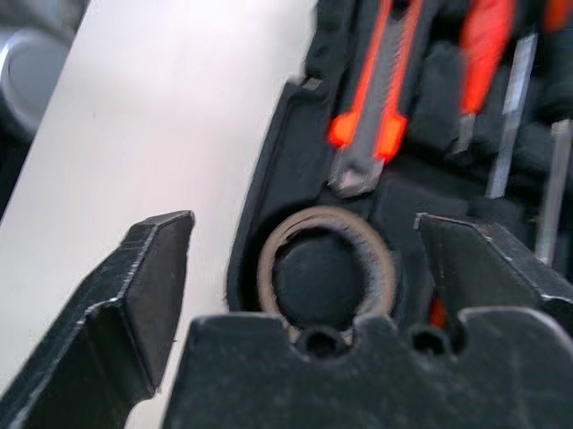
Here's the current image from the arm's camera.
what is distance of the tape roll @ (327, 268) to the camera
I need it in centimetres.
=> About 12.9 cm from the camera.
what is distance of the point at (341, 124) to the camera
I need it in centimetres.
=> About 13.4 cm from the camera.
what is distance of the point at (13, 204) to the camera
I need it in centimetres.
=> About 15.1 cm from the camera.
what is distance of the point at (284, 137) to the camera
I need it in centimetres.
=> About 13.4 cm from the camera.
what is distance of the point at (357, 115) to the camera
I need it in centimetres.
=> About 13.6 cm from the camera.
